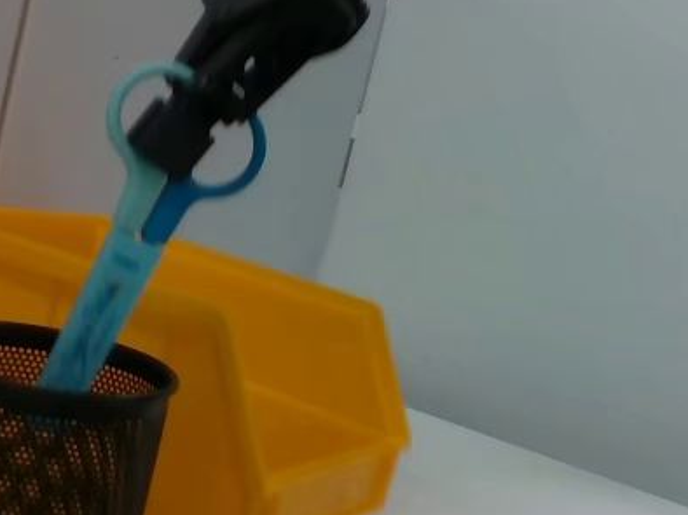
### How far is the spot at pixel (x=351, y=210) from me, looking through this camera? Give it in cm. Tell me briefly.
93.3 centimeters, roughly.

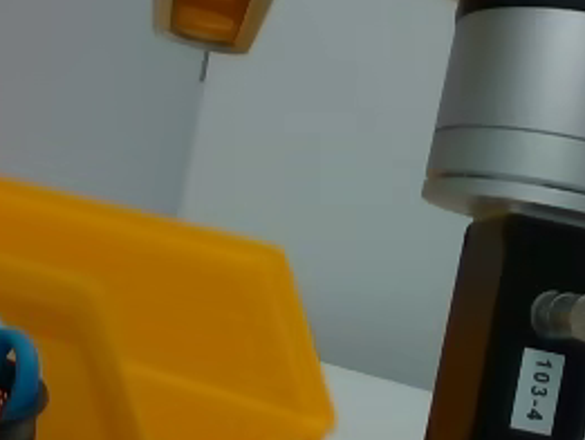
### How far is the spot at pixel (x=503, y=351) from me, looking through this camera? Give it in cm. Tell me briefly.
31.7 centimeters, roughly.

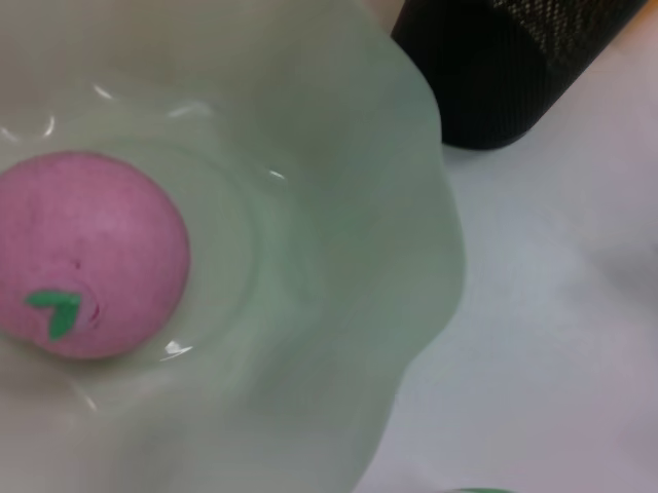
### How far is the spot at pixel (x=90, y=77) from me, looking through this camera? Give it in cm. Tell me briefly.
25.0 centimeters, roughly.

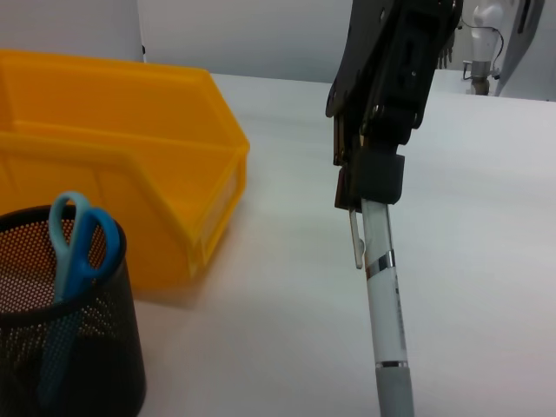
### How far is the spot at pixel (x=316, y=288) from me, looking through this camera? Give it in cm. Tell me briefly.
38.6 centimeters, roughly.

